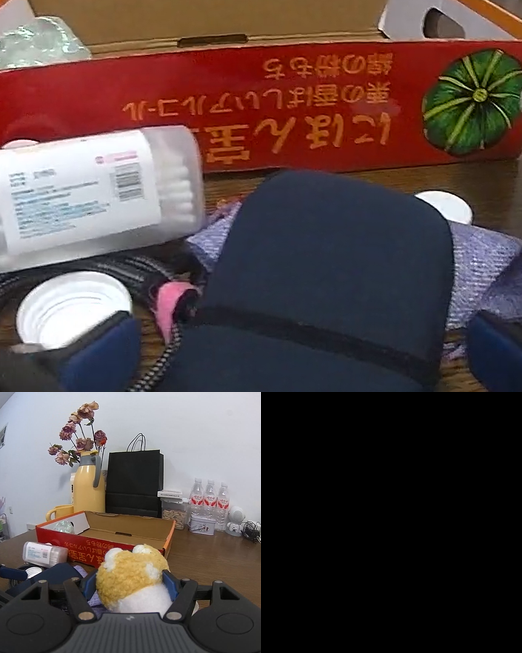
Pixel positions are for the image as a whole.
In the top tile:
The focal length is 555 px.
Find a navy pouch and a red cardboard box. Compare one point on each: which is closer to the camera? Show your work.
Navy pouch: at (330, 271), depth ≈ 15.1 cm
Red cardboard box: at (234, 122), depth ≈ 24.8 cm
Compare the depths: 15.1 < 24.8
Closer: navy pouch
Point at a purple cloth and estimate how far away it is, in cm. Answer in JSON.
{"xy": [500, 271], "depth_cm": 19.5}
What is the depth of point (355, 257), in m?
0.156
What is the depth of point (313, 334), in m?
0.138
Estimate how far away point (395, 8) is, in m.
0.445
